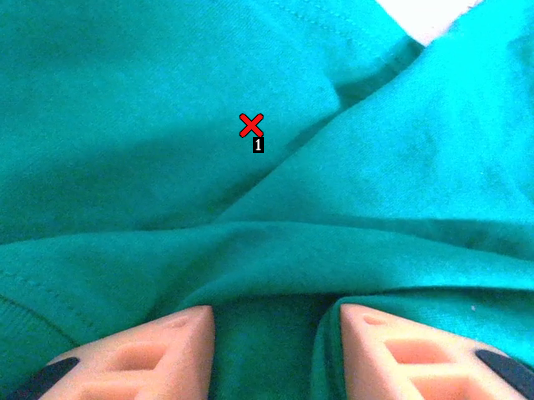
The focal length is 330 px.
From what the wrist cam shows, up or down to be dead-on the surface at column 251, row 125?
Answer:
up
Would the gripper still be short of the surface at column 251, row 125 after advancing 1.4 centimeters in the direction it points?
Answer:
yes
